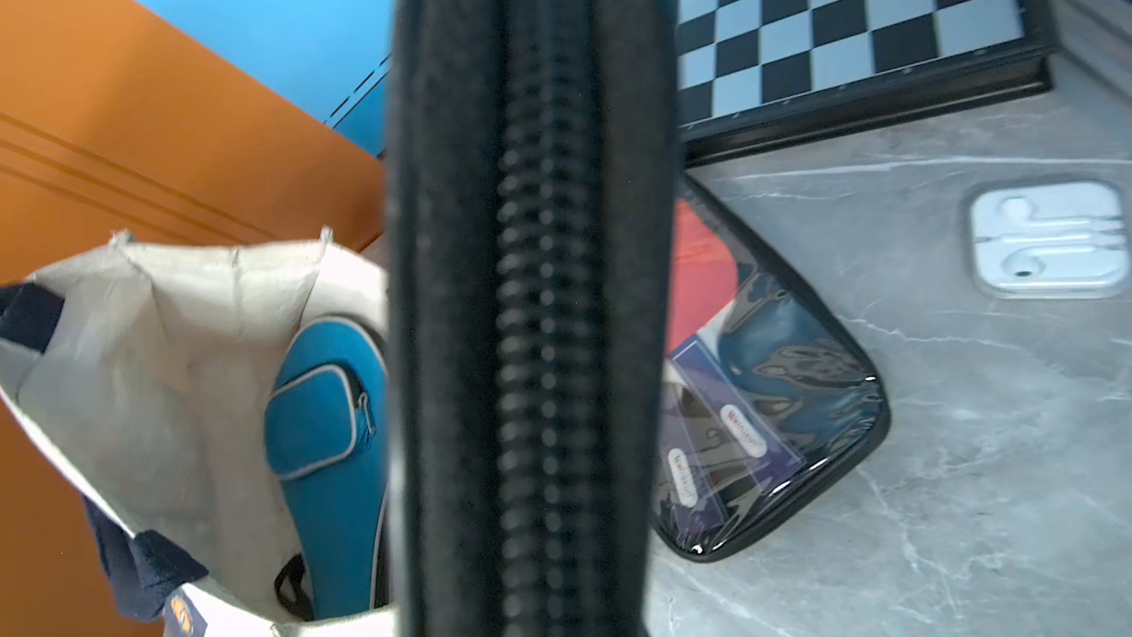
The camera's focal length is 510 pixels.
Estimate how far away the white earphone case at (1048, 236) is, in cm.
26.6
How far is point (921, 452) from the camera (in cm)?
29.2
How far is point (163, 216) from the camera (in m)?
0.661
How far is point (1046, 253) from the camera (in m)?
0.278
